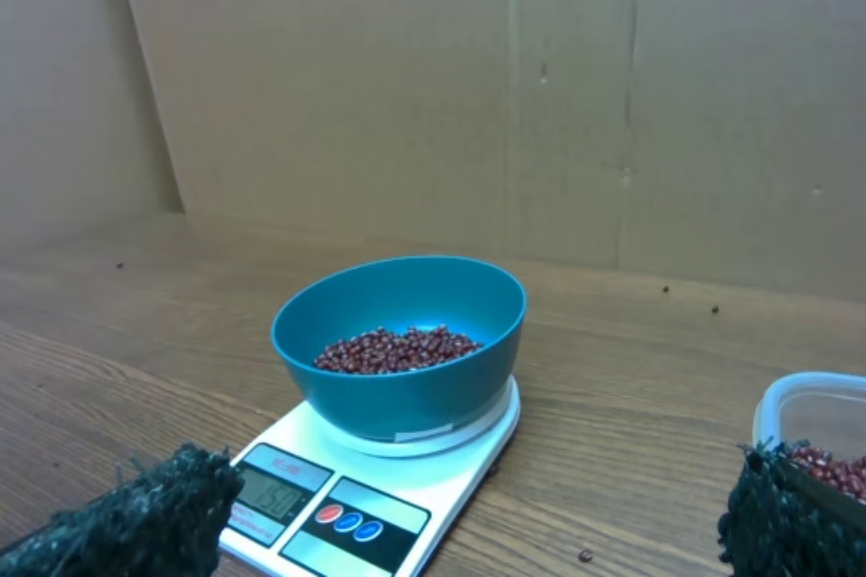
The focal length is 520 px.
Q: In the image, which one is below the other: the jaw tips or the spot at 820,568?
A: In the image, the spot at 820,568 is below the jaw tips.
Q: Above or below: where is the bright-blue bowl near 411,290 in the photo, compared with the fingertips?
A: The bright-blue bowl near 411,290 appears above the fingertips in the photo.
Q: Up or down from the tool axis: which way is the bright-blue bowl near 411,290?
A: The gripper should go down.
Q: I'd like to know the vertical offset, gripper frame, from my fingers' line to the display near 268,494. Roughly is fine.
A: It's 7 inches down.
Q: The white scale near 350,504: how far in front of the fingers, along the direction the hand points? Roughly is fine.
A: Around 6 inches to go.
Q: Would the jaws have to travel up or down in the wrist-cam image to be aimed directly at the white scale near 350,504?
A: Should be down.
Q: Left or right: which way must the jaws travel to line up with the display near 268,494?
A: Confirmed: left.
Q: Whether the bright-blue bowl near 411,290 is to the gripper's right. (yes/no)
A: No
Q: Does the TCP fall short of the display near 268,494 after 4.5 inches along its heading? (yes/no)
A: Yes
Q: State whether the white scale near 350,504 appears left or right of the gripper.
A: left
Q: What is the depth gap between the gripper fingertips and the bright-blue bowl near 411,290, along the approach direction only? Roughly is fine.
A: Roughly 12 inches ahead of the tips.
